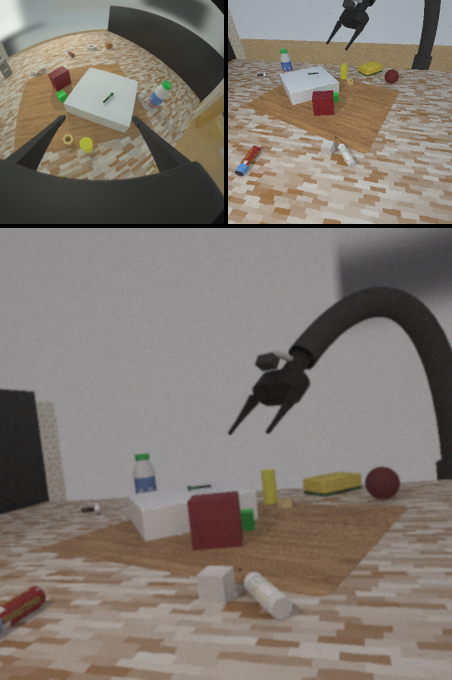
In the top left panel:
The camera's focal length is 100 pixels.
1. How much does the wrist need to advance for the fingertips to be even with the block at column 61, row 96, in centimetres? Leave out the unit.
16.3
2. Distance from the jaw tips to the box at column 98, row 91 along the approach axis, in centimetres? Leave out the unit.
15.8
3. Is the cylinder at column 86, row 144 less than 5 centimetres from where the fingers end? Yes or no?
No.
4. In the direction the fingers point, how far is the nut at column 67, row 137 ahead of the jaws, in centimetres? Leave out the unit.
8.3
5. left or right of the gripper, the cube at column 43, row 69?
left
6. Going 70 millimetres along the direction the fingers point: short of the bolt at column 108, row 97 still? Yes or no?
Yes.
